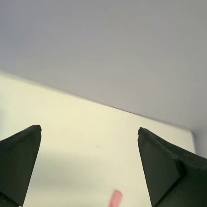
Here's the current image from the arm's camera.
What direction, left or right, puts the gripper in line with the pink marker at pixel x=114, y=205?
right
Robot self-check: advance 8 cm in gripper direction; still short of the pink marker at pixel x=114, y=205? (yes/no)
no
